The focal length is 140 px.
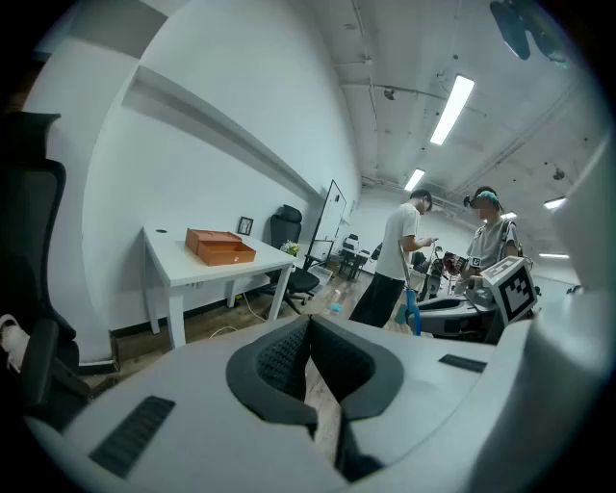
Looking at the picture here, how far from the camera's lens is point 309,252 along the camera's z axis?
2.462 metres

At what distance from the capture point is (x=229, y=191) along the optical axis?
1.136m

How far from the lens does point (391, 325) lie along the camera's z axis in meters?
2.409

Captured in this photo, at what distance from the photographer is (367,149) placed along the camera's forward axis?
11.624 feet

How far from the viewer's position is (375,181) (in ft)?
17.430

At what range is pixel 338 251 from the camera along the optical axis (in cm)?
529.9

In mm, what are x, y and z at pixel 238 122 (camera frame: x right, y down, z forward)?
(-507, -880, 778)

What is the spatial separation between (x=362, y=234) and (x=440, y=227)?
3289mm

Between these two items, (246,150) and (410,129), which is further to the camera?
(410,129)

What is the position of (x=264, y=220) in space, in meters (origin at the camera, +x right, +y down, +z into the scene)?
(-0.552, -0.325, 1.687)

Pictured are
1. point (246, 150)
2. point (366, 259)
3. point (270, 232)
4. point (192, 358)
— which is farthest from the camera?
point (366, 259)

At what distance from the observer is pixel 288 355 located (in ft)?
0.252

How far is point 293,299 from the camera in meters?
2.304

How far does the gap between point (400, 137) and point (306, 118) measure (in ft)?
9.048

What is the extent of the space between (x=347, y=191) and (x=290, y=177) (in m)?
2.704

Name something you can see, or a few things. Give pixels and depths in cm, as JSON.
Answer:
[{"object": "orange box", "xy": [220, 247], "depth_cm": 74.6}]

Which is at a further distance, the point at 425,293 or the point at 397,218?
the point at 425,293

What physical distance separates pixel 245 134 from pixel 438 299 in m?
1.416
